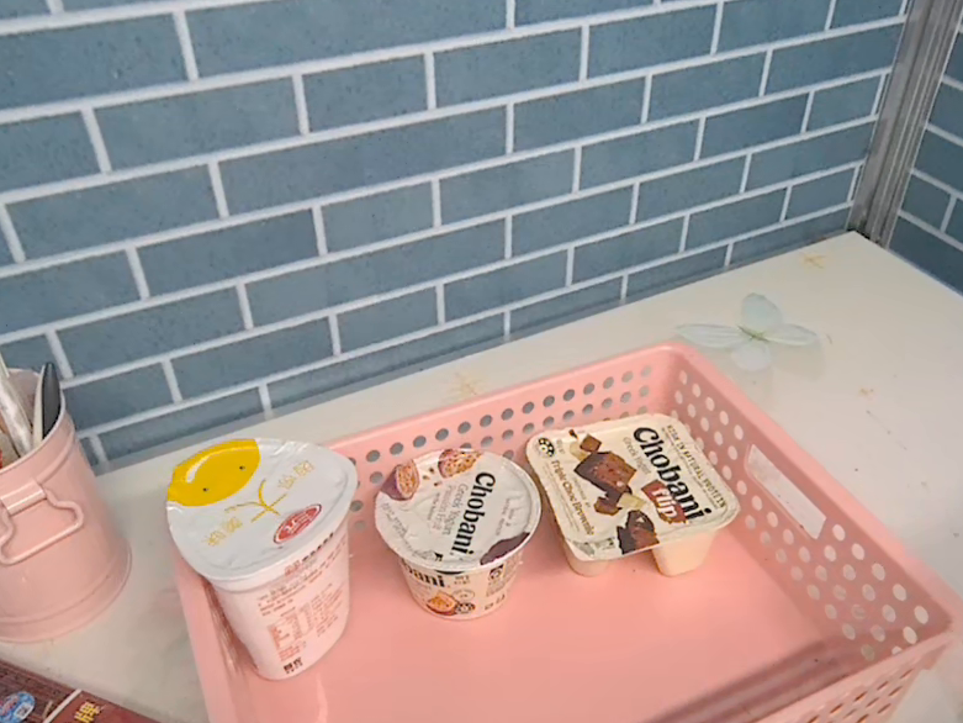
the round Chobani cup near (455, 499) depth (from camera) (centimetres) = 47.8
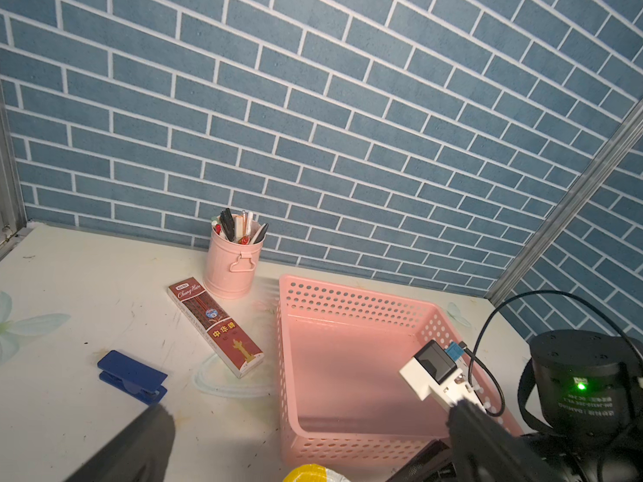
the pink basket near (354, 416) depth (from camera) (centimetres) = 42.1
